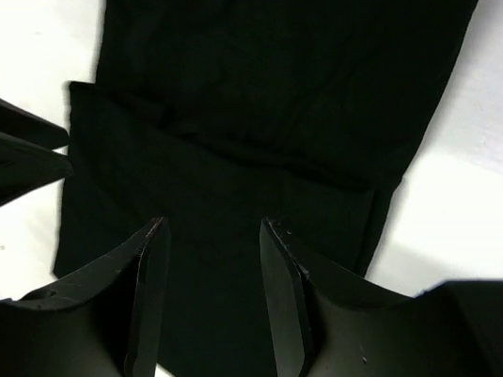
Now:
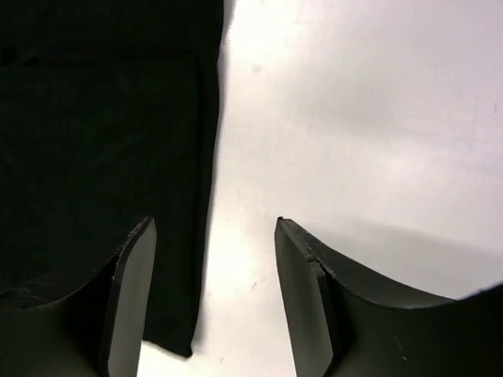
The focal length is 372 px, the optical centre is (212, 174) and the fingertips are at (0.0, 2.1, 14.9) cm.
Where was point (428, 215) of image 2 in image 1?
out of view
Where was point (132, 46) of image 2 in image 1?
[303, 152]
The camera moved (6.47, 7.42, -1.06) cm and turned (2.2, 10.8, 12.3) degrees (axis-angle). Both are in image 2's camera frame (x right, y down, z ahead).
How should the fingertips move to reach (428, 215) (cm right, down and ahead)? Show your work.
Same point in image 1: out of view, so can't triangulate
Depth ≈ 20.4 cm
Right of the camera ≈ 12.0 cm
Down from the camera ≈ 2.3 cm
From the fingertips = (right, down, depth) − fingertips = (12.0, 2.3, 20.4) − (0.0, 2.1, 14.9) = (12.0, 0.2, 5.5) cm
Between the fingers? no
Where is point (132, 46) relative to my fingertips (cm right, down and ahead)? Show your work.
Same point in image 1: (303, 152)
Lens distortion: small
Without the rotation = (303, 152) rotated by (-2.2, -10.8, -12.3) degrees = (227, 156)
Parallax in y = 156 − 46 = 110 px
Pixels from centre = 156 − 174 = -18 px
Depth = (focal length × move down − pixels from centre × move ahead) ÷ parallax = (372 × 7.42 − (-18) × (-1.06)) ÷ 110 = (2760.24 − 19.08) ÷ 110 = 2741.16 ÷ 110 = 24.9 cm
Right of the camera = (x − centre x) × depth ÷ focal length = (132 − 212) × 24.9 ÷ 372 = -5.4 cm
Down from the camera = (y − centre y) × depth ÷ focal length = (46 − 174) × 24.9 ÷ 372 = -8.6 cm
From the fingertips = (right, down, depth) − fingertips = (-5.4, -8.6, 24.9) − (0.0, 2.1, 14.9) = (-5.4, -10.7, 10.0) cm
Between the fingers? no
